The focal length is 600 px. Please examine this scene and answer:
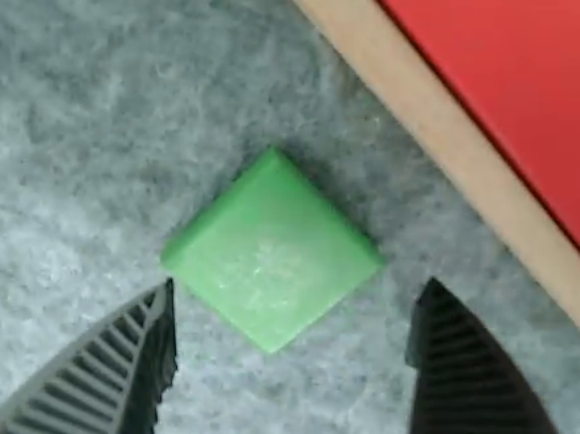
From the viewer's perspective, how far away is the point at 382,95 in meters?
0.118

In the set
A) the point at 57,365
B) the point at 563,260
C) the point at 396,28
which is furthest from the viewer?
the point at 563,260

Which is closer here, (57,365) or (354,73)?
(57,365)

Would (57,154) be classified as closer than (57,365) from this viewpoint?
No

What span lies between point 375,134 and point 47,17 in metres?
0.072

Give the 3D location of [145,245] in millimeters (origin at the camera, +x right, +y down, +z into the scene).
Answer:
(-34, 7, 138)

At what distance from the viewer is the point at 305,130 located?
13.0 cm

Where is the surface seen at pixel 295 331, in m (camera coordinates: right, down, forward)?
(0.001, 0.026, 0.137)

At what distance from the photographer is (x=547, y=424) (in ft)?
0.287

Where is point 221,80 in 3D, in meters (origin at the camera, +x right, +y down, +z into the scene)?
(-0.014, -0.029, 0.124)

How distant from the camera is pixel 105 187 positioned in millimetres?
132

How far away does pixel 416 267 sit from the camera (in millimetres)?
146

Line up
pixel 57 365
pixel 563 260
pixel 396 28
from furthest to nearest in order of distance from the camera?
pixel 563 260
pixel 396 28
pixel 57 365

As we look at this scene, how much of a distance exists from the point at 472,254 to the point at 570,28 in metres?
0.053

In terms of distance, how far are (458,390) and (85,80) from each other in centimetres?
9.2

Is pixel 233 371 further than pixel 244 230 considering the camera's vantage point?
Yes

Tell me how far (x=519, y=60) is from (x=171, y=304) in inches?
3.19

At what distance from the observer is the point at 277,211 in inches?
4.96

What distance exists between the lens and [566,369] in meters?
0.162

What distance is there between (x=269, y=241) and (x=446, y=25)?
54 millimetres

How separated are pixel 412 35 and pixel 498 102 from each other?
0.072ft

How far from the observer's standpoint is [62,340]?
5.79 inches

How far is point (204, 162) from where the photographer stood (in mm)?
131
